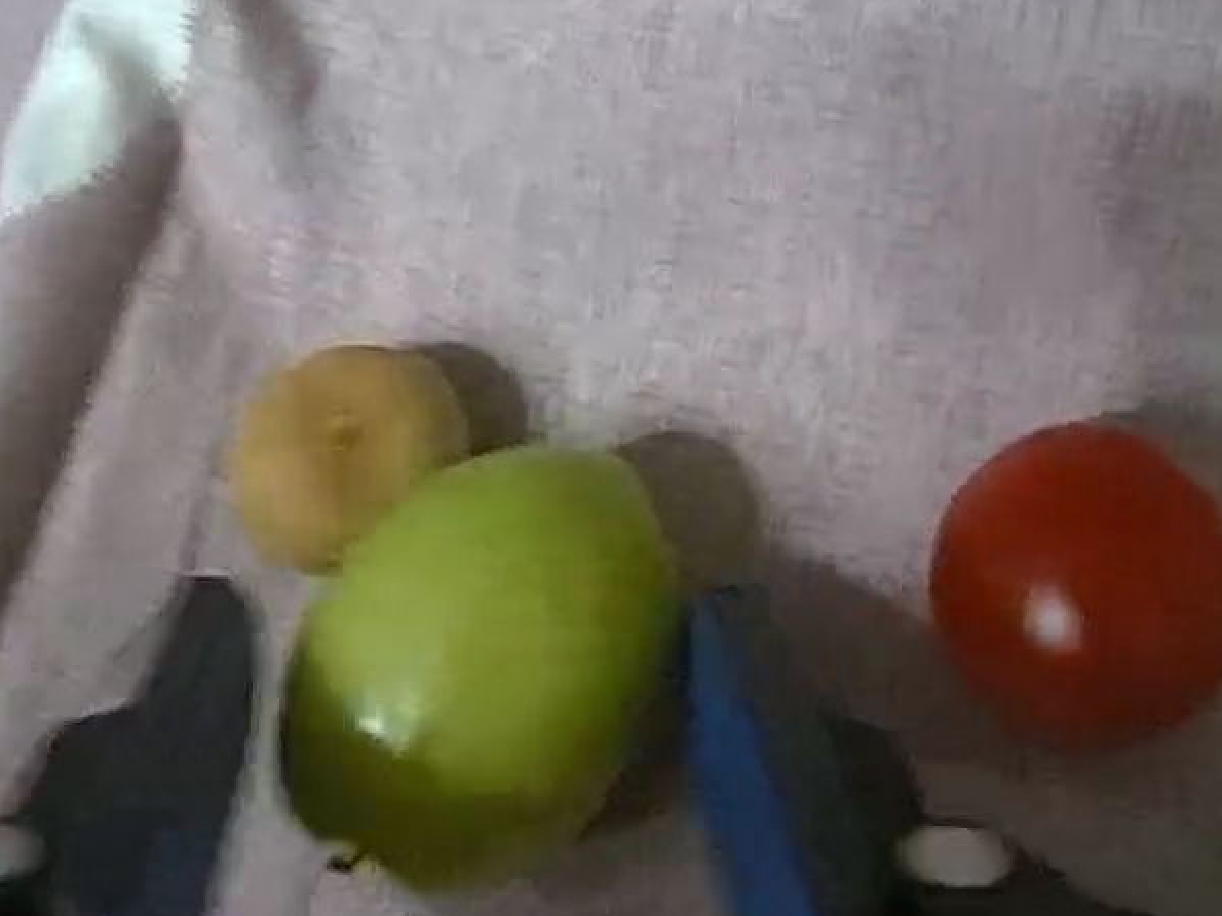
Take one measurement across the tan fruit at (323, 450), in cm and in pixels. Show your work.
True span ~ 2.7 cm
Opposite edges: (241, 517), (433, 362)
Span in pixels = sqrt((433 - 241)**2 + (517 - 362)**2) = 247 px
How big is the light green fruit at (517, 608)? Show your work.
True span ~ 4.5 cm
Opposite edges: (359, 862), (612, 458)
Span in pixels = sqrt((612 - 359)**2 + (862 - 458)**2) = 477 px
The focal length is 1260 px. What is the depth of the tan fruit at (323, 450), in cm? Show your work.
Distance = focal length * true span / span in pixels = 1260 * 2.7 / 247 = 13.8 cm
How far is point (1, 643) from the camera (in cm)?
14.6
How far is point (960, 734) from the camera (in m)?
0.115
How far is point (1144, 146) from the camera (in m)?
0.112
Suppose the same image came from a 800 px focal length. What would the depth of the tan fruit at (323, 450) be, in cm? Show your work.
Distance = focal length * true span / span in pixels = 800 * 2.7 / 247 = 8.7 cm
